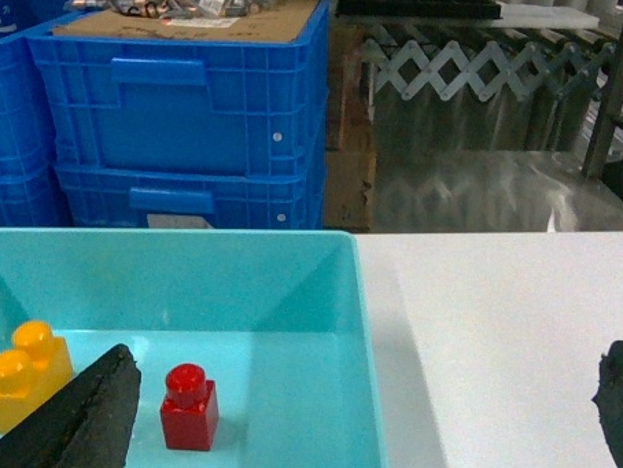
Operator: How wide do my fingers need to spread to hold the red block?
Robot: It's about 37 mm across.
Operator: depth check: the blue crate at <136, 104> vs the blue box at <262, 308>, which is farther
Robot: The blue crate sits farther back.
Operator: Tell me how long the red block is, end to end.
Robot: 59 mm.
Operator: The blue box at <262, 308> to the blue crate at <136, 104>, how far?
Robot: Close to 304 mm.
